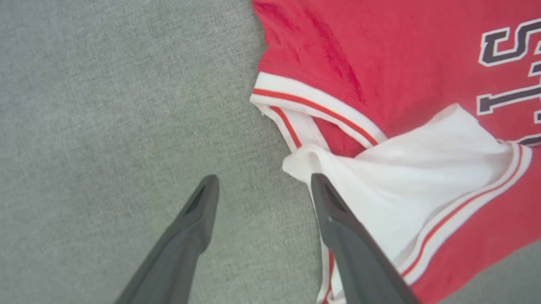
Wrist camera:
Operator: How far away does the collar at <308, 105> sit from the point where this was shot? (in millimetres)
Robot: 153 mm
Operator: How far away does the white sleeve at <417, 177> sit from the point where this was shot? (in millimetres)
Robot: 155 mm
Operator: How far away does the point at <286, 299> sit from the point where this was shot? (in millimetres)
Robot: 166 mm
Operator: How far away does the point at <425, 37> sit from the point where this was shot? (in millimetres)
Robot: 156 mm
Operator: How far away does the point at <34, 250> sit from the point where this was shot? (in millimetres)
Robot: 172 mm
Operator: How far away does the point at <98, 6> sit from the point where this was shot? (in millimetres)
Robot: 164 mm
